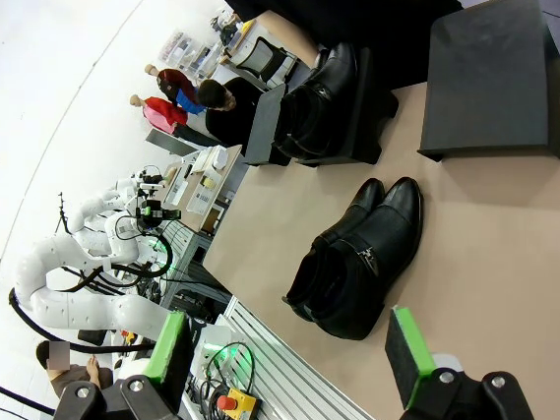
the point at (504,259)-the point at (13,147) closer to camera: point at (504,259)
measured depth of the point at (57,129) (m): 4.15
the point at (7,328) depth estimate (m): 3.34
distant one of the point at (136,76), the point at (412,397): point at (136,76)
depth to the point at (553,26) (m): 1.29
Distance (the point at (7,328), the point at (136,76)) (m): 3.82
